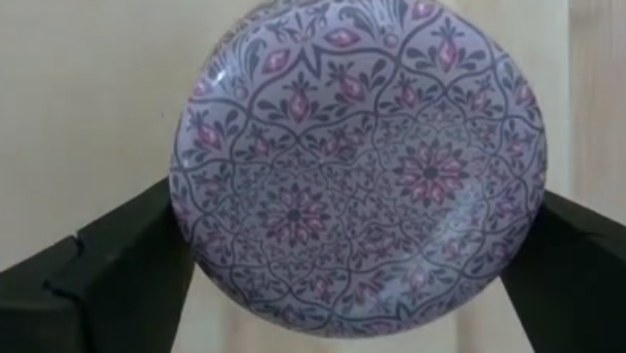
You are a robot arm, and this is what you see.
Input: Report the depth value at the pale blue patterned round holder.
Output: 8.1 cm
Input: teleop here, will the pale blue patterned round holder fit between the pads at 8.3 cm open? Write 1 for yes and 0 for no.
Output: 1
